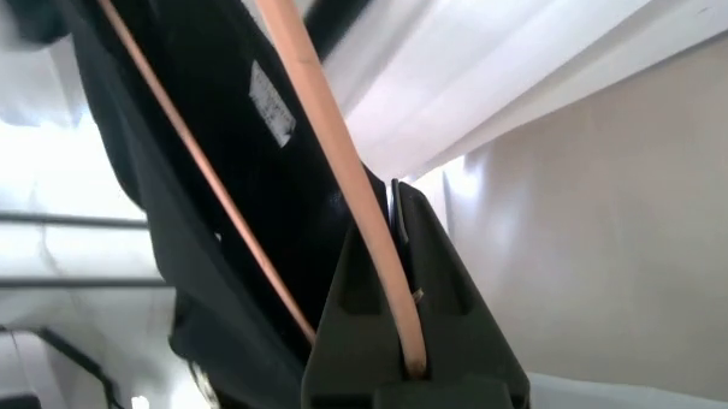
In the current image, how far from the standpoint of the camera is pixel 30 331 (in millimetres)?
837

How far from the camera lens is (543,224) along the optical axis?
1140mm

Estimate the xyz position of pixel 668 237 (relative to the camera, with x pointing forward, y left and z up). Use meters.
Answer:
(0.861, -0.676, -0.073)

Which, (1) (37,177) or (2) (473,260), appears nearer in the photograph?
(1) (37,177)

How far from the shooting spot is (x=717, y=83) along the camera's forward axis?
2.612ft

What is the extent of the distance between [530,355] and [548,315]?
13.8 centimetres

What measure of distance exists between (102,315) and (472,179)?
118.2 cm

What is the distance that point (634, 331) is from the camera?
0.900 m

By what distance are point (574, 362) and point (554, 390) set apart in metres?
0.112

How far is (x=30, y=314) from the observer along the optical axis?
835 millimetres

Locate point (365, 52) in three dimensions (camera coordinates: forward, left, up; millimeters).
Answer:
(567, -1, 224)

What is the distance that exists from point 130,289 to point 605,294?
3.877 ft

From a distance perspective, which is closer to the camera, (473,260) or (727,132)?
(727,132)

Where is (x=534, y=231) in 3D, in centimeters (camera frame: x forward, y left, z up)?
(116.2, -50.9, -8.1)

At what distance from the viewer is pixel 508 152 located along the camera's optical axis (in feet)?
4.140

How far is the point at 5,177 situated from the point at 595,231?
4.681 feet

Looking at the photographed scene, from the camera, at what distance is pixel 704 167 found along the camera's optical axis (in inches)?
31.99

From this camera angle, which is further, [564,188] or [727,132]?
[564,188]

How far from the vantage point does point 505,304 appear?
4.059ft

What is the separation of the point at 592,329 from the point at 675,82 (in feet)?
2.007

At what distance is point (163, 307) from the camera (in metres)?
0.965
